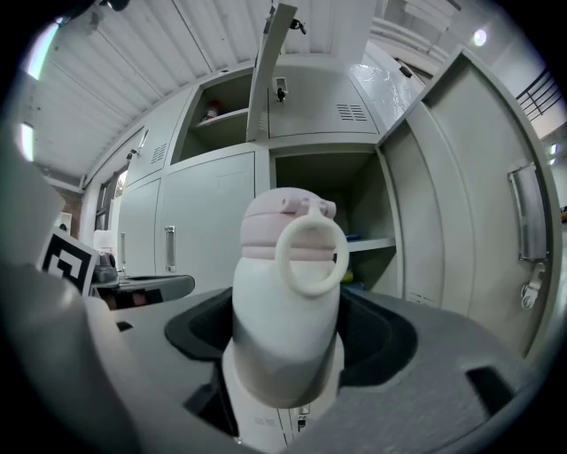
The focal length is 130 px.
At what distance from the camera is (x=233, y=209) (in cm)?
25.1

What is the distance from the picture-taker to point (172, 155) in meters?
0.296

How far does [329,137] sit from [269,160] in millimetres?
138

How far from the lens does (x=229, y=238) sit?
0.805 ft

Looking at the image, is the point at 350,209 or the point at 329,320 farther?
the point at 350,209

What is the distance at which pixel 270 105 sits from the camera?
0.277m

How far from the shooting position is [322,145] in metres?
0.256

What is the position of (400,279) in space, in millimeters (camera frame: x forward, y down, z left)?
(203, 111, -230)

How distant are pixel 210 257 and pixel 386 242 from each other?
38.7 centimetres

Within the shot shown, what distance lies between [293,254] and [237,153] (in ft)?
0.942

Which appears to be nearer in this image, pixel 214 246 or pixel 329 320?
pixel 329 320

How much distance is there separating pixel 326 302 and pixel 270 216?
0.053 metres

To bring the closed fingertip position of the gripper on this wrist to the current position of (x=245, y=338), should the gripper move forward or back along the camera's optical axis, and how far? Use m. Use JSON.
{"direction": "back", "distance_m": 0.047}

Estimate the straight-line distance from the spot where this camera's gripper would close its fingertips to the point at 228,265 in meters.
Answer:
0.169

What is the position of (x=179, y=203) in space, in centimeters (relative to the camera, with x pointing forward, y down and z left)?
(26.9, -4.9, 25.0)

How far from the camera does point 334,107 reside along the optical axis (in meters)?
0.259

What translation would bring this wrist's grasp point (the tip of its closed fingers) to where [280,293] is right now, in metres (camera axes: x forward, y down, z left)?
(-0.049, -0.021, -0.005)

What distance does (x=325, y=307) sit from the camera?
0.201 ft

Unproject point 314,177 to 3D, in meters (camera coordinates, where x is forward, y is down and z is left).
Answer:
(0.466, -0.168, -0.112)

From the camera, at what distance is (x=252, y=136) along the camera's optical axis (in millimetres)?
255

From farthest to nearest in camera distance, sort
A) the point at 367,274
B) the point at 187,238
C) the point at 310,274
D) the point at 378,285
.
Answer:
the point at 367,274, the point at 378,285, the point at 187,238, the point at 310,274

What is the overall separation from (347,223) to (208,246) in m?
0.592

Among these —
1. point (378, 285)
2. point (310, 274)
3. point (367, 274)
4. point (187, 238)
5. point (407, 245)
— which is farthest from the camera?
point (367, 274)

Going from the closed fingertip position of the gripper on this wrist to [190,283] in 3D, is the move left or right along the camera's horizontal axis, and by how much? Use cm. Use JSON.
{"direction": "left", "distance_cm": 12.5}

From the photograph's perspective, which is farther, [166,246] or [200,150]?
[200,150]

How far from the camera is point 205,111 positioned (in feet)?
1.404

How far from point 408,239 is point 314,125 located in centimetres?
30.9
